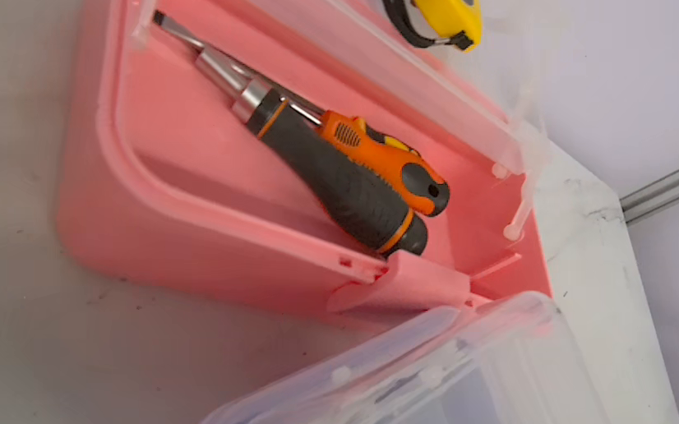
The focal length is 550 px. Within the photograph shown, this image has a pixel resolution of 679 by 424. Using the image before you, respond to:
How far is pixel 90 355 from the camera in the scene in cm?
21.6

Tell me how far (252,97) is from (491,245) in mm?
182

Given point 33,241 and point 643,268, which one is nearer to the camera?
point 33,241

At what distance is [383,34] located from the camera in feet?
0.984

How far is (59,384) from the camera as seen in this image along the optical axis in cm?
20.5

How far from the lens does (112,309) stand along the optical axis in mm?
229

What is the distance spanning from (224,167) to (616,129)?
539 mm

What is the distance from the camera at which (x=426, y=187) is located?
361 millimetres

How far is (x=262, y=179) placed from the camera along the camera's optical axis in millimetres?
311

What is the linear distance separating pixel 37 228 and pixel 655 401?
0.607 m

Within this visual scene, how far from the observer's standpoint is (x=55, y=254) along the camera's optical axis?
225 mm

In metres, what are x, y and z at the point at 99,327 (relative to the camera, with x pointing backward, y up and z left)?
(-0.223, -0.043, 0.090)

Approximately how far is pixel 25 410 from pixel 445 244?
0.911ft

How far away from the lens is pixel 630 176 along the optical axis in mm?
739

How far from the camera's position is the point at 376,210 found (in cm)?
30.9

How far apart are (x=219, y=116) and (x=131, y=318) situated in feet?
0.389

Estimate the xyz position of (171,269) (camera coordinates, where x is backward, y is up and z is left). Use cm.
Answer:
(-22.0, -2.2, 6.2)

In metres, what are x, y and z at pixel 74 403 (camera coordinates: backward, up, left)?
(-0.205, -0.065, 0.093)

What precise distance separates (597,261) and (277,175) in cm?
43.9
